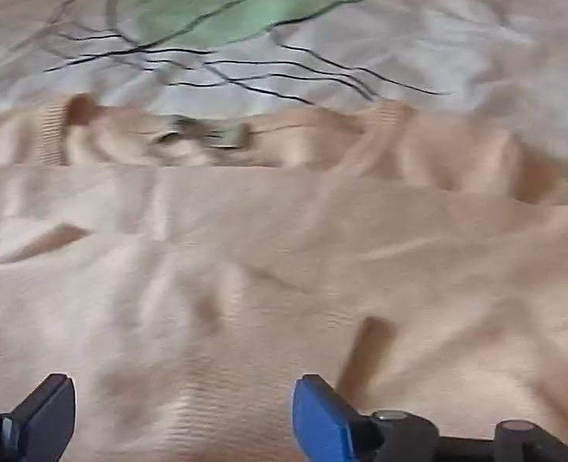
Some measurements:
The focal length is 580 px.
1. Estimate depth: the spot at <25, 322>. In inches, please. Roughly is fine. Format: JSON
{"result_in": 9}
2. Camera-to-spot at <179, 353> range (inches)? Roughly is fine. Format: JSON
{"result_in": 8}
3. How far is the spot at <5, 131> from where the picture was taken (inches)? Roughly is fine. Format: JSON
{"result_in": 13}
